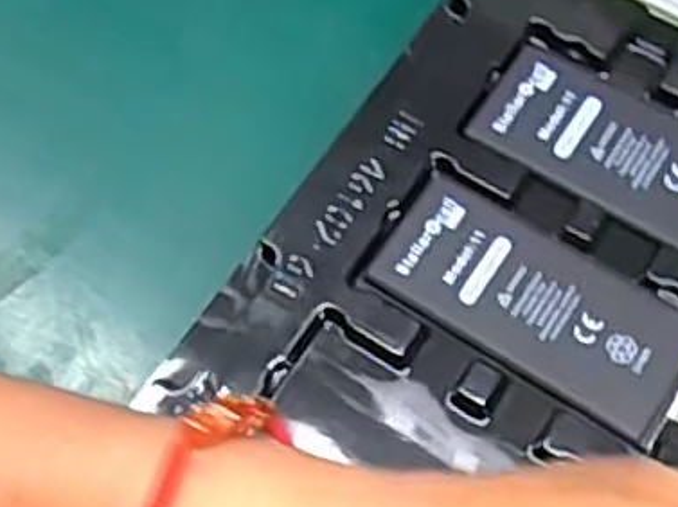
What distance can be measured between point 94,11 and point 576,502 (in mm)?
318

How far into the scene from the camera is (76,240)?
1.336ft

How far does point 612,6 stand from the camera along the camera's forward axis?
1.209 ft

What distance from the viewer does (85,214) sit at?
0.412 metres

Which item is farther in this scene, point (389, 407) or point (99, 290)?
point (99, 290)

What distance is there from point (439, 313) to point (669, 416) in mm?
73

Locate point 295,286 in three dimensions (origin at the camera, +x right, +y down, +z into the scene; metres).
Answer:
(-0.013, 0.010, 0.336)

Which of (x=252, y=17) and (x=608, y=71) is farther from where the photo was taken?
(x=252, y=17)

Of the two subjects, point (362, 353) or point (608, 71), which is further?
point (608, 71)

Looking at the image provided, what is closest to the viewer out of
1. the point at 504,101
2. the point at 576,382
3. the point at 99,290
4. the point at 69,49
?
the point at 576,382

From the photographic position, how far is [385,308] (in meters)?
0.333

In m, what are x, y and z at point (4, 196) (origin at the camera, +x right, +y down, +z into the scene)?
(-0.129, -0.022, 0.415)

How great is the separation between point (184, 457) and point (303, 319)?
11.0 centimetres

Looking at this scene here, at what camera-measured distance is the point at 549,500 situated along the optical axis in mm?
210

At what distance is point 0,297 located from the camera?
0.395 metres

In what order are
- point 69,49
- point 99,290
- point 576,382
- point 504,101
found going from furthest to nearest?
point 69,49 → point 99,290 → point 504,101 → point 576,382

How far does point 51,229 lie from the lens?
40.9cm

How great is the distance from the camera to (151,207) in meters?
0.411

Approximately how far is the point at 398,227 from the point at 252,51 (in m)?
0.130

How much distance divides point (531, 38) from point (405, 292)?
0.102 metres

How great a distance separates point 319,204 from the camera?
1.134 feet

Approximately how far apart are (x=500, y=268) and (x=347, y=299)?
0.049m

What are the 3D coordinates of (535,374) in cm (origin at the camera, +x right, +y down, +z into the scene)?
(5.8, 3.6, 32.3)
